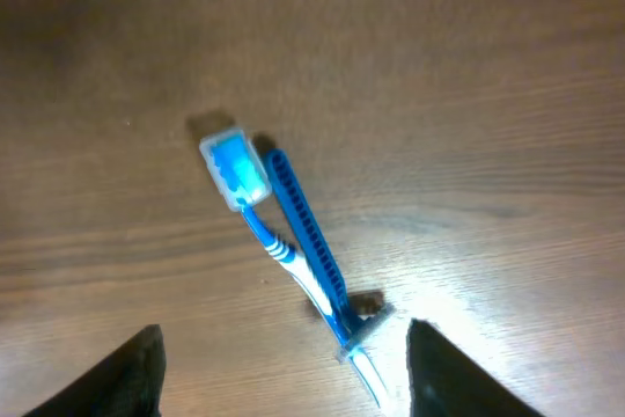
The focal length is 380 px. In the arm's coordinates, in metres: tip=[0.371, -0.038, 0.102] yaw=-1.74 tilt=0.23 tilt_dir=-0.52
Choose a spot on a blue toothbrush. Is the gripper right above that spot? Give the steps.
Blue toothbrush: at (241, 175)
Where the gripper would land: (257, 235)
Offset right in the image: about -0.007 m
Offset up in the image: about 0.031 m
Image right, in the arm's axes = (cos(yaw), sin(yaw)) = (cos(-1.74), sin(-1.74)) = (-0.168, -0.986)
Image up, in the arm's axes = (-sin(yaw), cos(yaw)) = (0.986, -0.168)
Move = offset right * image right + offset up * image up = -0.007 * (-0.168, -0.986) + 0.031 * (0.986, -0.168) = (0.032, 0.002) m
Goal = tip + move = (0.371, -0.038) + (0.032, 0.002) = (0.403, -0.036) m
Length of the move = sqrt(0.032^2 + 0.002^2) = 0.032 m
Lined up (within 0.02 m)? 0.032 >= 0.02, so no
